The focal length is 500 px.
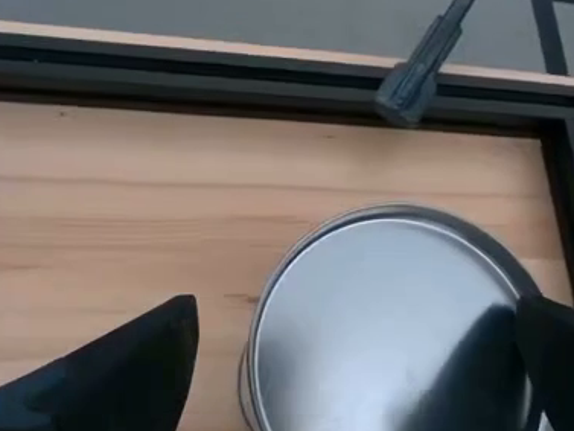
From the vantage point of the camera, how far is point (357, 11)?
1416 millimetres

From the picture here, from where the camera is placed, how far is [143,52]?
8.71 inches

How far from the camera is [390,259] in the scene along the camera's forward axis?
116 mm

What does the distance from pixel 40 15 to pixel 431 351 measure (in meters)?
1.42

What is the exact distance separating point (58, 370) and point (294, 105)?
180mm

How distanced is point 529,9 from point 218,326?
1697mm

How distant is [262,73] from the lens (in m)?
0.23

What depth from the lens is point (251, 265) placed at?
207 millimetres

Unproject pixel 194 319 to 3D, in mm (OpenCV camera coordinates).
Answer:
(-19, 22, 103)

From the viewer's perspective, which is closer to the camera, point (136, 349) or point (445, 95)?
point (136, 349)

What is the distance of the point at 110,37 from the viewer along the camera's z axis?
0.23 metres

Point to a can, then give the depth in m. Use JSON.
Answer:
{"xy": [390, 351], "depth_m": 0.108}

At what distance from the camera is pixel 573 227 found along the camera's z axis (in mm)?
226

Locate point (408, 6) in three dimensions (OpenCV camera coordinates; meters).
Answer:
(0.363, -0.617, 1.451)

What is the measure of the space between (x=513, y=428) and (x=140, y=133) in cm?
18.6

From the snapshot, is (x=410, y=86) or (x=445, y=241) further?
(x=410, y=86)

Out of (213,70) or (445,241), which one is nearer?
(445,241)

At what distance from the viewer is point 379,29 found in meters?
1.40
